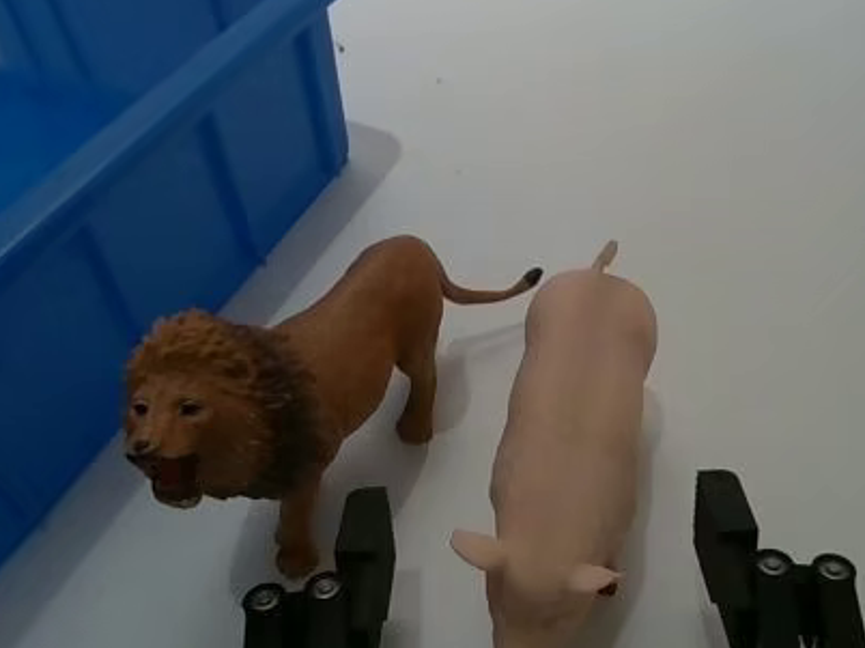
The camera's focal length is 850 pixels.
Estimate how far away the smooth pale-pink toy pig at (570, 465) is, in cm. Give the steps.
Real size ≈ 3.0 cm
Endpoints: (498, 451), (639, 480)
Size in pixels = sqrt((639 - 498)^2 + (480 - 451)^2) = 144 px
Depth = focal length * real size / size in pixels = 850 * 3.0 / 144 = 17.7 cm
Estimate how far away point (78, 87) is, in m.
0.322
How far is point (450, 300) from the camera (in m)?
0.227
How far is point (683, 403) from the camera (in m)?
0.225
